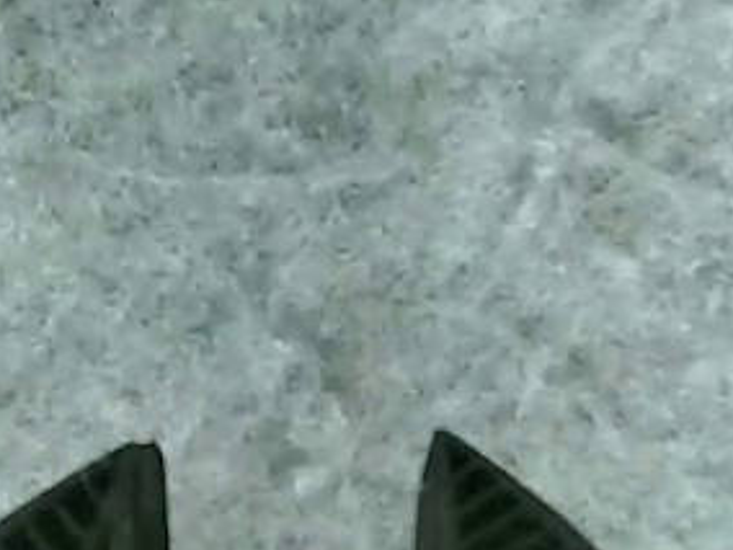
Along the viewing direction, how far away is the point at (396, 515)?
Somewhere near 177 millimetres.
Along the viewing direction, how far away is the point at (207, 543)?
Somewhere near 176 millimetres.
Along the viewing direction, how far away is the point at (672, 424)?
Somewhere near 178 millimetres.
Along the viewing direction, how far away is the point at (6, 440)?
Somewhere near 169 millimetres.
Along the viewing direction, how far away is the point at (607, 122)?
Somewhere near 165 millimetres.
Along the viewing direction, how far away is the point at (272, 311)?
Somewhere near 167 millimetres.
